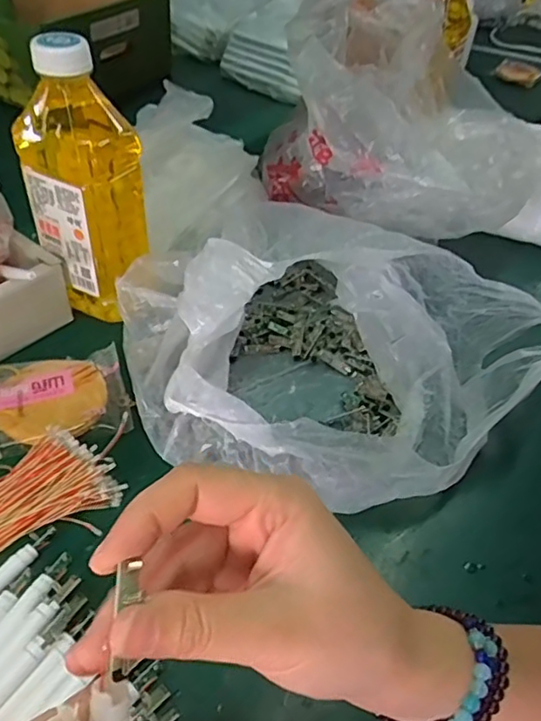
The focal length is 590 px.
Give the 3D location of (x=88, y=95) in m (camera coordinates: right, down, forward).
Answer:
(-0.136, -0.197, 0.459)

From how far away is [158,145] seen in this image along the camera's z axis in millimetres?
678

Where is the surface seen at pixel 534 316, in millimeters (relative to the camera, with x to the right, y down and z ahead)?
(224, -37, 504)

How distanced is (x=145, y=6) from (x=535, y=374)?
0.866 m

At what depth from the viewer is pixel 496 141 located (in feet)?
2.073

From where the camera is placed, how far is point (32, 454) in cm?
42.0

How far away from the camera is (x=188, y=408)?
1.367 ft

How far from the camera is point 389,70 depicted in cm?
69.1

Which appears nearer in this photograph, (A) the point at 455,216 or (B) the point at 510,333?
(B) the point at 510,333

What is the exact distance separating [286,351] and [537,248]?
38.0 cm

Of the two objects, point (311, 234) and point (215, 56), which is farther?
point (215, 56)

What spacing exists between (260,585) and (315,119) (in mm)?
532

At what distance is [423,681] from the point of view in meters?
0.195

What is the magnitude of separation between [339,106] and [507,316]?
26.2 centimetres

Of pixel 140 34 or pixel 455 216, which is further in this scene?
pixel 140 34

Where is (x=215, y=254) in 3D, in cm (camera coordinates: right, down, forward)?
(-4.1, -8.0, 45.9)

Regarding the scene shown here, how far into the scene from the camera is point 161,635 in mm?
165

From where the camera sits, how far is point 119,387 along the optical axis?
1.589 feet

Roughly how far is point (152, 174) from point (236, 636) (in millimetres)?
560

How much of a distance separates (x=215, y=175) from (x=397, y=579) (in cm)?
44.6

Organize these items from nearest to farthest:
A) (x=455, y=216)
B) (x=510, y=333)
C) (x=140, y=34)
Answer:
(x=510, y=333), (x=455, y=216), (x=140, y=34)

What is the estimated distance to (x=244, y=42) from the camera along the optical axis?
103.6cm

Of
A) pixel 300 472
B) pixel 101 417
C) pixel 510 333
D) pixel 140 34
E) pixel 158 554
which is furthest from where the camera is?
pixel 140 34
